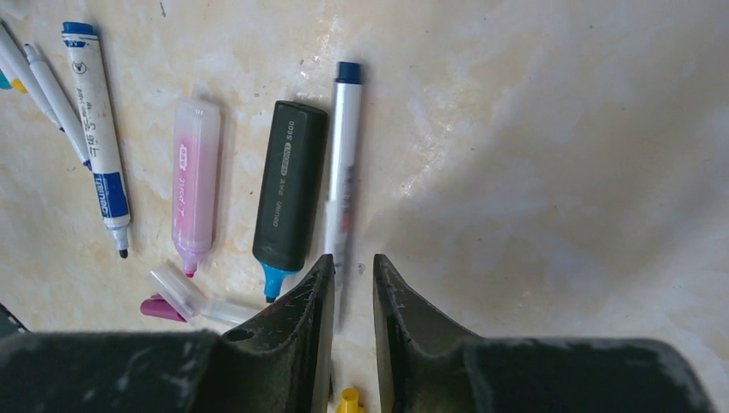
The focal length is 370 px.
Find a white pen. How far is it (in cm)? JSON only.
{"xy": [347, 82], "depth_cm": 14.1}
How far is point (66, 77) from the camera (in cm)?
22.6
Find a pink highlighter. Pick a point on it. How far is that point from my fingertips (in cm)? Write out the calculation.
Where the fingertips would meet: at (354, 260), depth ≈ 14.9 cm
Pink highlighter: at (196, 114), depth ≈ 17.3 cm
Ahead = object depth - fingertip depth = 17.3 - 14.9 = 2.4 cm
Right of the fingertips ≈ -7.5 cm
Down from the fingertips ≈ -6.5 cm
Distance = √(ahead² + right² + down²) = √(2.4² + (-7.5)² + (-6.5)²) = 10.2 cm
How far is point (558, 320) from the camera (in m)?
0.140
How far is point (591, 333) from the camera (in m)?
0.136
